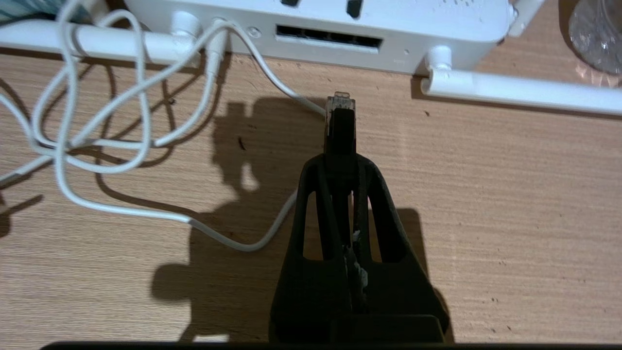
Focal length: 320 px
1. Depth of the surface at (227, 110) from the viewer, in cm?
About 16.3cm.
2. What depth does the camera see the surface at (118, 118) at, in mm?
Estimated at 155mm.
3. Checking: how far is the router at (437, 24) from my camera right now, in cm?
Its depth is about 15.1cm.
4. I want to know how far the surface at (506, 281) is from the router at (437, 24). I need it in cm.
They're about 13.3cm apart.
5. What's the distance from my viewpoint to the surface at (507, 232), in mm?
The camera is 164mm from the surface at (507, 232).
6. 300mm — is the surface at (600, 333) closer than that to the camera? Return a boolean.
true
